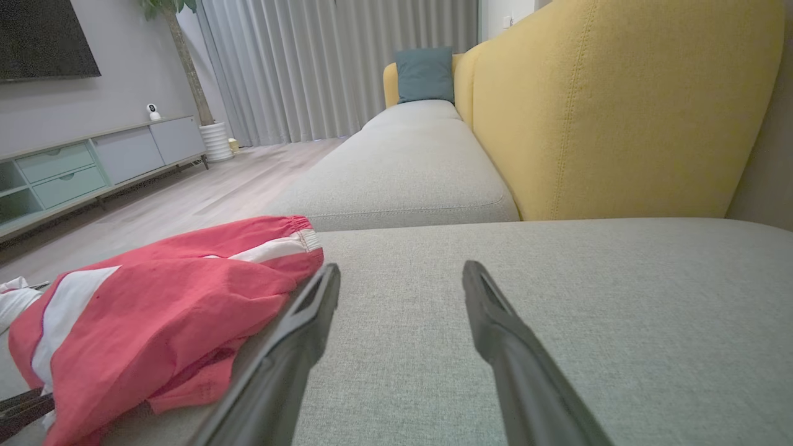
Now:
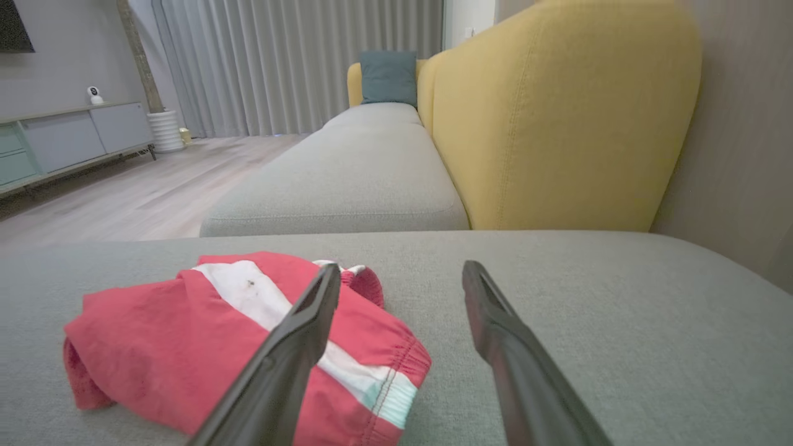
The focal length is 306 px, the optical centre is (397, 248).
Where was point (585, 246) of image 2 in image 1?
[658, 233]
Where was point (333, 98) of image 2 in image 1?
[369, 101]
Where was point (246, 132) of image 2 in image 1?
[289, 139]
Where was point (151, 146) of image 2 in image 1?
[204, 156]
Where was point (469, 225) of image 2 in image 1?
[520, 217]
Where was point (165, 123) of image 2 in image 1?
[215, 134]
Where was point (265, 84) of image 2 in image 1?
[304, 91]
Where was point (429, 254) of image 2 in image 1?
[486, 245]
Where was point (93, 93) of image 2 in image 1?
[151, 109]
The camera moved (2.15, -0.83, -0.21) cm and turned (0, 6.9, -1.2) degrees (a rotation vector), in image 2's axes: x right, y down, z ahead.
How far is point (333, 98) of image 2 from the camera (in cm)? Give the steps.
Match in image 1: (369, 101)
Lens distortion: small
With the camera's turn undone = (369, 101) rotated by (0, -6.9, 1.2) degrees = (334, 97)
Disparity in x = 334 − 333 = 1 px, too small to triangulate
Estimated depth ≈ 336.4 cm
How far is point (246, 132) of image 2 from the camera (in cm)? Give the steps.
Match in image 1: (289, 139)
Lens distortion: small
With the camera's turn undone = (289, 139) rotated by (0, -6.9, 1.2) degrees = (248, 131)
Disparity in x = 248 − 246 = 2 px, too small to triangulate
Estimated depth ≈ 352.2 cm
